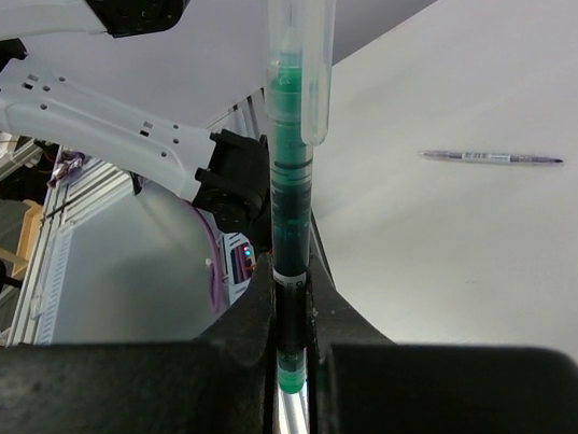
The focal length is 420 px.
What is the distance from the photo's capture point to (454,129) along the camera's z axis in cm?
47.5

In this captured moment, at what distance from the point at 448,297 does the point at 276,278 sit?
31.5cm

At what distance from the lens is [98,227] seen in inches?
30.94

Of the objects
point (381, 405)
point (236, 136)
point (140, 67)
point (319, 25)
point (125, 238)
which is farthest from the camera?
point (125, 238)

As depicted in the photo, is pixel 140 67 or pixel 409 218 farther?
pixel 140 67

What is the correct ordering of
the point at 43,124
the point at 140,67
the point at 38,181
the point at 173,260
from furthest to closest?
the point at 38,181
the point at 140,67
the point at 173,260
the point at 43,124

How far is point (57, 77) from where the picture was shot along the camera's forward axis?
1.262 ft

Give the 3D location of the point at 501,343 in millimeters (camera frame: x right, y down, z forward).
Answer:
(176, 104, 344)

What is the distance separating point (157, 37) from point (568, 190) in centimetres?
58.5

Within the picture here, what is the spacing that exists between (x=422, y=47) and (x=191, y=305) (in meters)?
0.470

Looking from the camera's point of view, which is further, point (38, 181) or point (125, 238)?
point (38, 181)

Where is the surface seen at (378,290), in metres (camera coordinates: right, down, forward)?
(0.091, 0.074, 0.427)

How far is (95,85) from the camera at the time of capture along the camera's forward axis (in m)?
0.682

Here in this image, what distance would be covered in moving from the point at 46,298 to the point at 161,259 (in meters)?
0.274

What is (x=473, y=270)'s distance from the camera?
38.6 cm

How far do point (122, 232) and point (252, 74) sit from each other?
0.353 m

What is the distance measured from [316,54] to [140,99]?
2.329 feet

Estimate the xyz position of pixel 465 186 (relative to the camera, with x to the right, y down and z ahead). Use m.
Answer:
(0.184, -0.031, 0.432)

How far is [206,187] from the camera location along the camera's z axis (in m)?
0.412

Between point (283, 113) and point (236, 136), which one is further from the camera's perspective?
point (236, 136)

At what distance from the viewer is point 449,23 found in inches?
22.40

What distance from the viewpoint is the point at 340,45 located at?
2.304 feet

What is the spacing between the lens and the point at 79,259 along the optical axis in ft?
2.506
